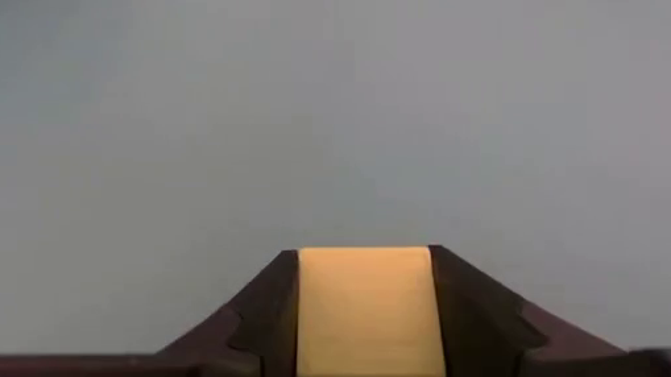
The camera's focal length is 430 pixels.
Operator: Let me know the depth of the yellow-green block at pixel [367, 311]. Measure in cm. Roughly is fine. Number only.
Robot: 9
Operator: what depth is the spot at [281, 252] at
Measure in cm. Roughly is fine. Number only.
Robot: 10
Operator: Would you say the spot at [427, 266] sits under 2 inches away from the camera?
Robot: No
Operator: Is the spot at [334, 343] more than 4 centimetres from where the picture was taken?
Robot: Yes
